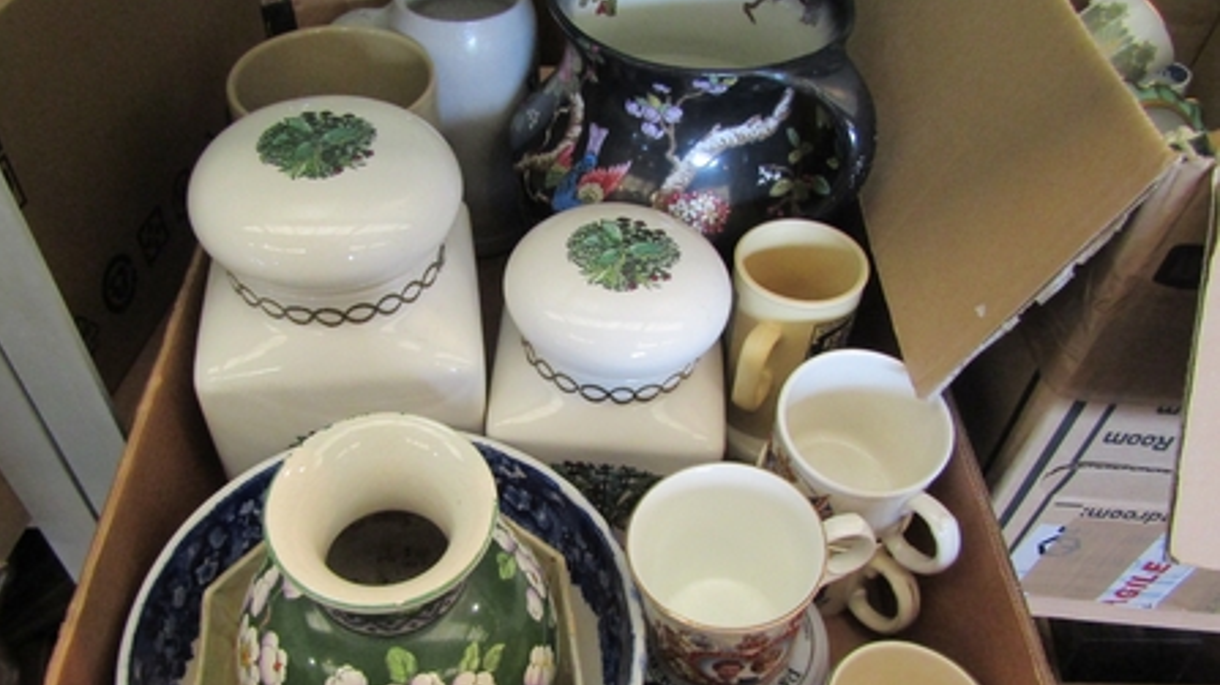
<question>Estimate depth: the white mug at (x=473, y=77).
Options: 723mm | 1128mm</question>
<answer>723mm</answer>
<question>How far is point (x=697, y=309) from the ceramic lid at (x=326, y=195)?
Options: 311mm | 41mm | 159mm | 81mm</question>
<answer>159mm</answer>
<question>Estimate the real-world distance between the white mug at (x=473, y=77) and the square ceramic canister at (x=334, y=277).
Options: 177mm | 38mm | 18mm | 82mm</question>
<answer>177mm</answer>
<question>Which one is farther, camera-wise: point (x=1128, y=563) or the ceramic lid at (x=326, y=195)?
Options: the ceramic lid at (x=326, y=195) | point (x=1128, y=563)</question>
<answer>point (x=1128, y=563)</answer>
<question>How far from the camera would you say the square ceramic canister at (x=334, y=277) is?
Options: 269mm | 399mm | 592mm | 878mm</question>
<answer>592mm</answer>
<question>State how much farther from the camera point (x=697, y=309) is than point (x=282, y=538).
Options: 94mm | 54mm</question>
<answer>94mm</answer>
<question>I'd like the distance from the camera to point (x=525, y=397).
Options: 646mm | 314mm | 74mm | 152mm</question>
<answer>646mm</answer>
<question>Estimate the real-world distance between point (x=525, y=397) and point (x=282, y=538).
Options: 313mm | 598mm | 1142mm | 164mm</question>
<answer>164mm</answer>
